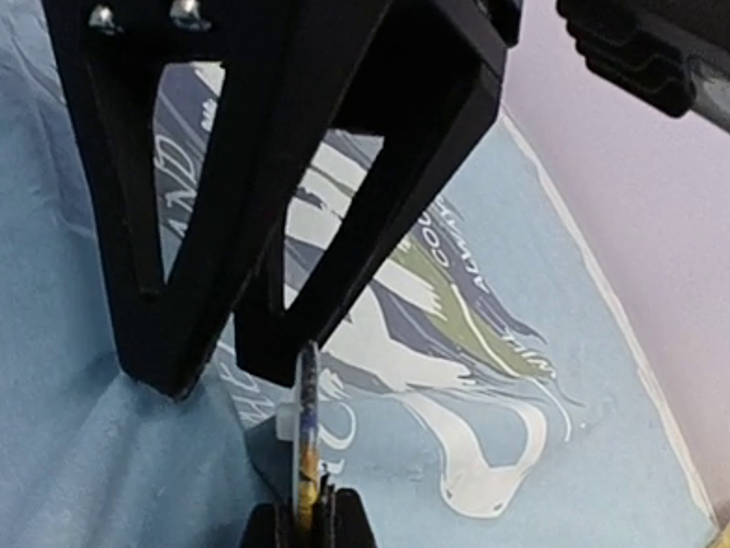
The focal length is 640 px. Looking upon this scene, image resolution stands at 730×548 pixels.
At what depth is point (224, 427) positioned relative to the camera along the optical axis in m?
0.154

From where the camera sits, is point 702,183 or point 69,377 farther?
point 702,183

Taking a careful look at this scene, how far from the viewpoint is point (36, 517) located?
0.346 ft

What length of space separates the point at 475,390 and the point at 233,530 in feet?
0.484

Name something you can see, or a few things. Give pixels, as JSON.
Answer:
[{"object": "white clasp", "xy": [291, 425]}]

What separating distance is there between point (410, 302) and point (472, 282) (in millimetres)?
73

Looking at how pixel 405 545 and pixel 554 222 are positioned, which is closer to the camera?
pixel 405 545

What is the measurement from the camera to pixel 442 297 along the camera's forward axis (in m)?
0.290

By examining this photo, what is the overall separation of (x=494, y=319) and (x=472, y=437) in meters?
0.101

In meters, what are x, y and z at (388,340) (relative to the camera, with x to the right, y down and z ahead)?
(0.009, 0.024, 0.235)

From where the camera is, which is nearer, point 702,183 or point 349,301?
point 349,301

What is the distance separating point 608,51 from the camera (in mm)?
93

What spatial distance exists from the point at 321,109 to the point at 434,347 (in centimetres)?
18.0

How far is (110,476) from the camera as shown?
123 mm

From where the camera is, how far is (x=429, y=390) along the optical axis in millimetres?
237

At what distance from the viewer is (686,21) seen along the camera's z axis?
0.071 metres

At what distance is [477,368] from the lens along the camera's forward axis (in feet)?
0.915

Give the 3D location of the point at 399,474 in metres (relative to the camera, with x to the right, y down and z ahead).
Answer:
(0.012, 0.062, 0.193)
